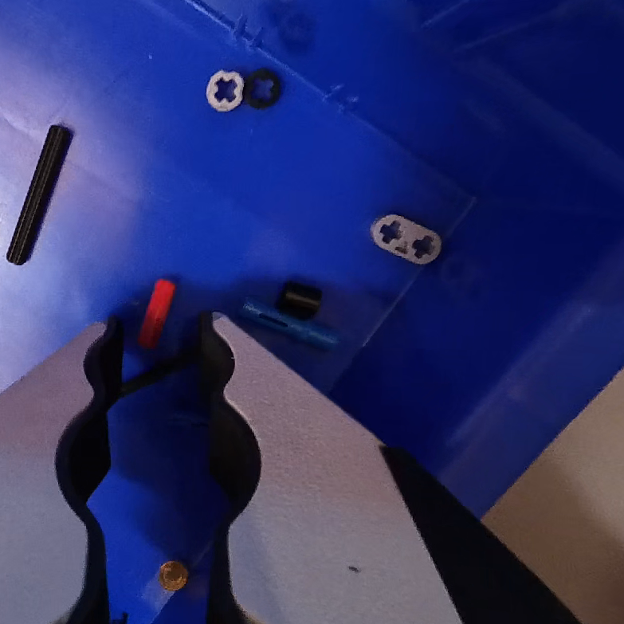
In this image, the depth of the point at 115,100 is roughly 14 cm.
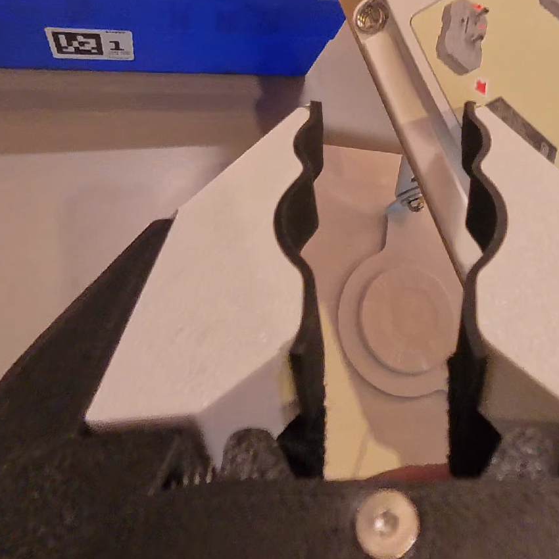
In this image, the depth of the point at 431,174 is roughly 15 cm.
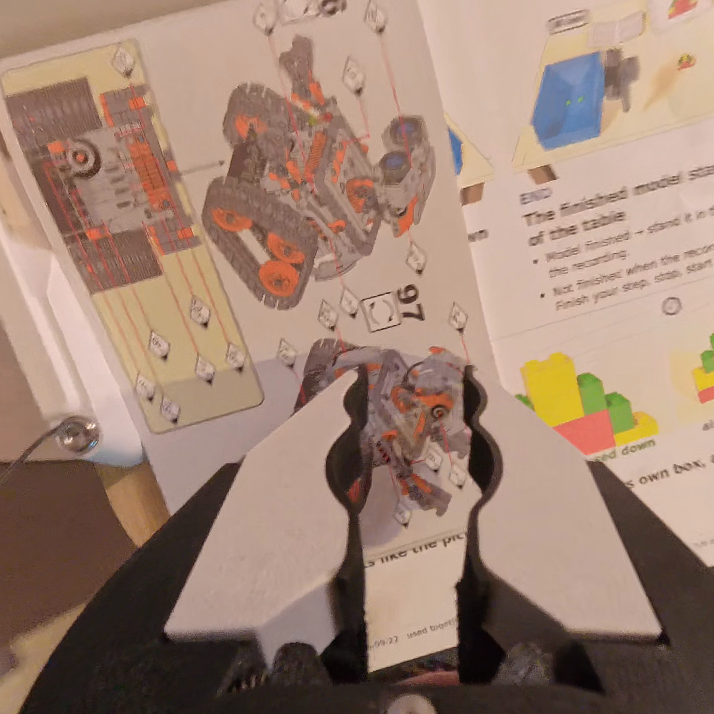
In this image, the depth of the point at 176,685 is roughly 5 cm.
